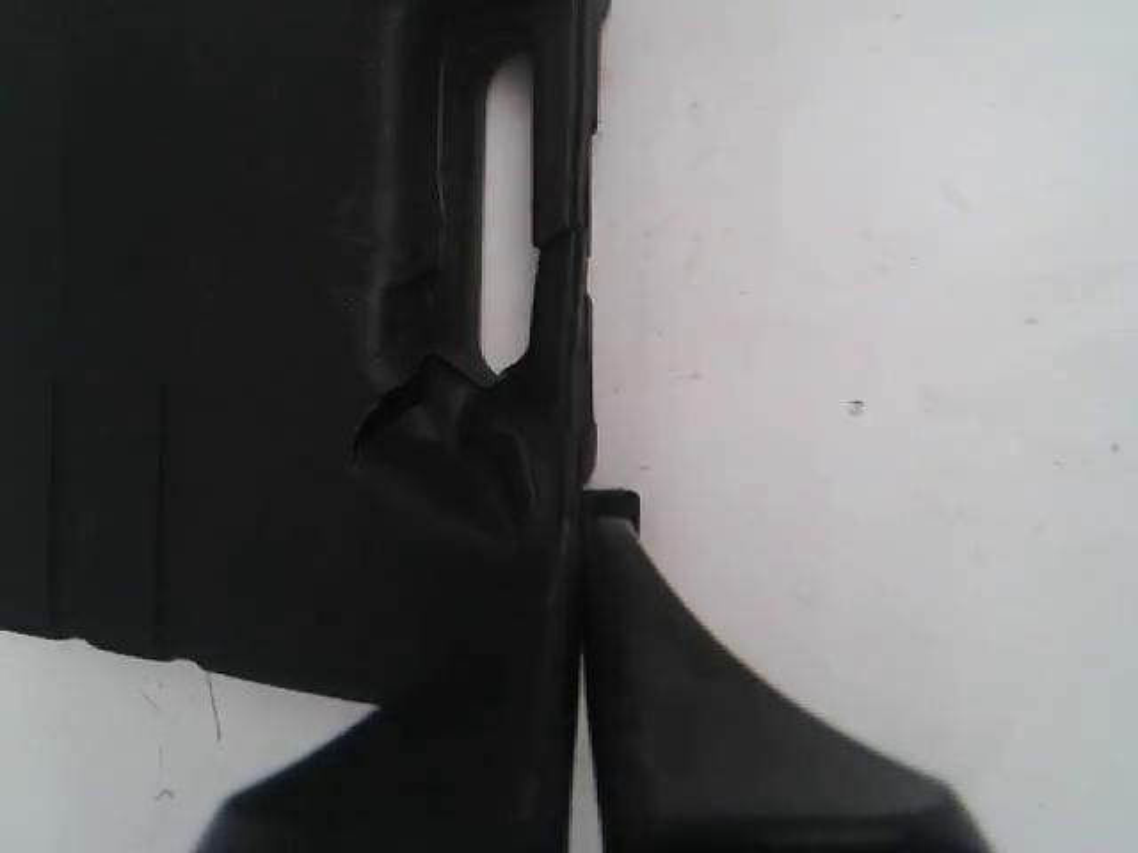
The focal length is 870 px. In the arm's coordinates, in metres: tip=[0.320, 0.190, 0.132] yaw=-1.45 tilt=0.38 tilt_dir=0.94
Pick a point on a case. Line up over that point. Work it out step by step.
Case: pixel (232, 318)
Spot straight below the gripper: (705, 448)
Gap right in the picture ~ -0.127 m
Gap up in the picture ~ 0.038 m
Picture right, in the arm's axes = (cos(yaw), sin(yaw)) = (cos(-1.45), sin(-1.45)) = (0.121, -0.993)
Picture up, in the arm's axes = (-sin(yaw), cos(yaw)) = (0.993, 0.121)
Move = gap right * picture right + gap up * picture up = -0.127 * (0.121, -0.993) + 0.038 * (0.993, 0.121) = (0.022, 0.131) m
New position = tip + move = (0.320, 0.190) + (0.022, 0.131) = (0.342, 0.321) m
Distance to move = sqrt(0.022**2 + 0.131**2) = 0.133 m
Lined up before the move (within 0.02 m)? 0.133 >= 0.02, so no
